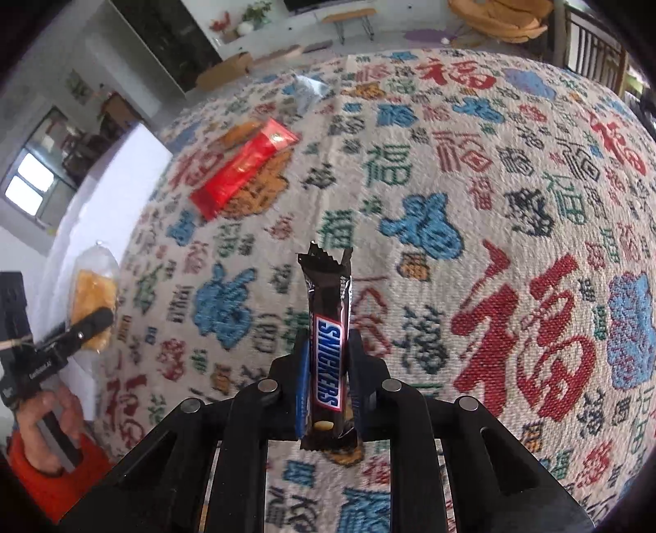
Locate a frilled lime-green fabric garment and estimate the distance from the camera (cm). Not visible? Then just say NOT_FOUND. NOT_FOUND
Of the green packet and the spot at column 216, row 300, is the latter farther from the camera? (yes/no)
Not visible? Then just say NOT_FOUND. NOT_FOUND
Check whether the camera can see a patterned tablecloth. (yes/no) yes
